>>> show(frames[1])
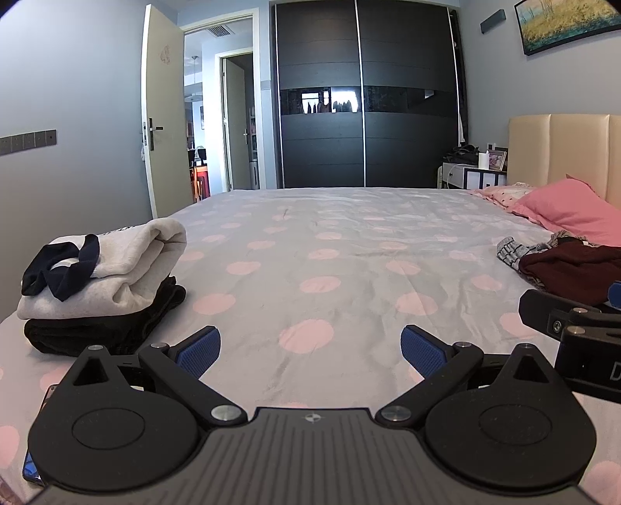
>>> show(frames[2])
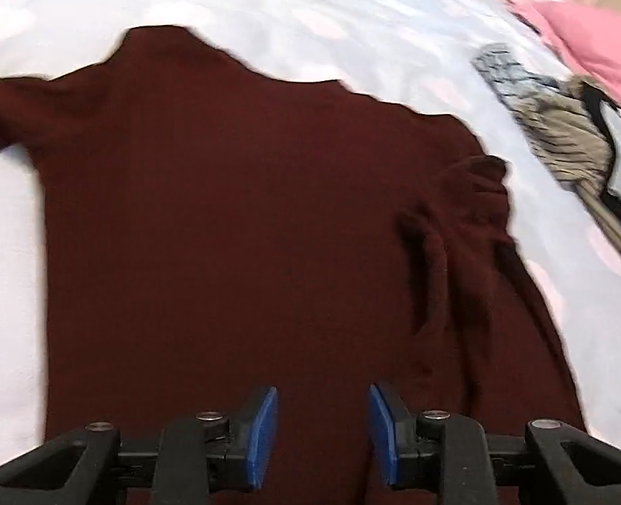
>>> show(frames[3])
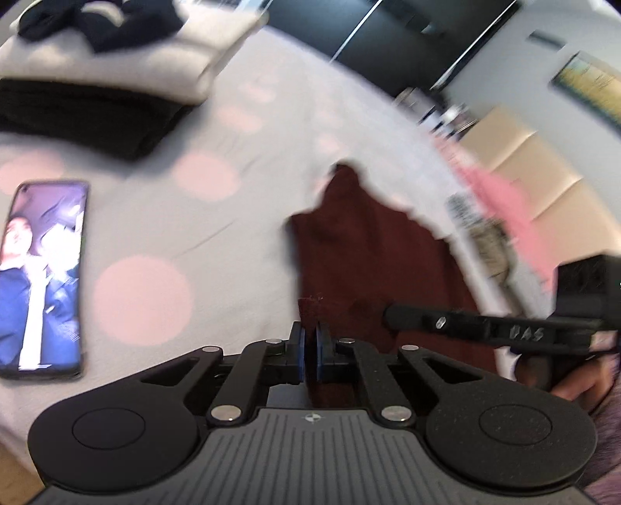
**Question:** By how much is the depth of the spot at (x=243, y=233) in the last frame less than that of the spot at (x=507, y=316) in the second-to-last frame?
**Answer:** 0.08m

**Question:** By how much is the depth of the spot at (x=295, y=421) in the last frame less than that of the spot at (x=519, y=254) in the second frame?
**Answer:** 0.33m

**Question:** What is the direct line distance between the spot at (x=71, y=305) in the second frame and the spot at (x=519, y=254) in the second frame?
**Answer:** 0.33m

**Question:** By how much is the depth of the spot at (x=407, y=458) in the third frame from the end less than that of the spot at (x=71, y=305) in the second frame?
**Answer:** 0.18m

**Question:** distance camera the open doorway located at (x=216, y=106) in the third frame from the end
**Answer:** 3.26m

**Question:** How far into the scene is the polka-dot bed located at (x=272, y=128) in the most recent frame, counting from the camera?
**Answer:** 0.41m

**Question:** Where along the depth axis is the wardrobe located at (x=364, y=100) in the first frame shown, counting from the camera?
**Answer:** 2.26m

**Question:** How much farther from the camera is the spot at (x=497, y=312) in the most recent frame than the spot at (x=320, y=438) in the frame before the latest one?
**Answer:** 0.29m

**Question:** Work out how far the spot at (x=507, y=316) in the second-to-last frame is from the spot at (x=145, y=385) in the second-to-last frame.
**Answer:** 0.26m

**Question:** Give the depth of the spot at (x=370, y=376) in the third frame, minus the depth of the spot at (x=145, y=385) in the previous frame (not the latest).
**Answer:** -0.14m

